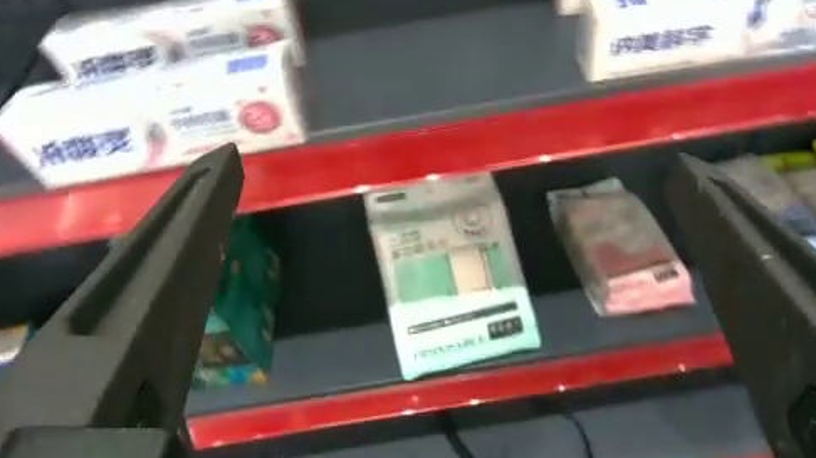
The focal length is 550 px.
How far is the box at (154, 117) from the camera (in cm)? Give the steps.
Physical size ≈ 19.8 cm
Opposite edges: (2, 144), (297, 92)
Size in pixels = √((297 - 2)² + (144 - 92)²) = 300 px
Distance = focal length · physical size / size in pixels = 550 · 19.8 / 300 = 36.3 cm
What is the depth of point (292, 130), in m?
0.378
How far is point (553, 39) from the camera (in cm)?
44.1
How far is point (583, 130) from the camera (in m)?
0.394
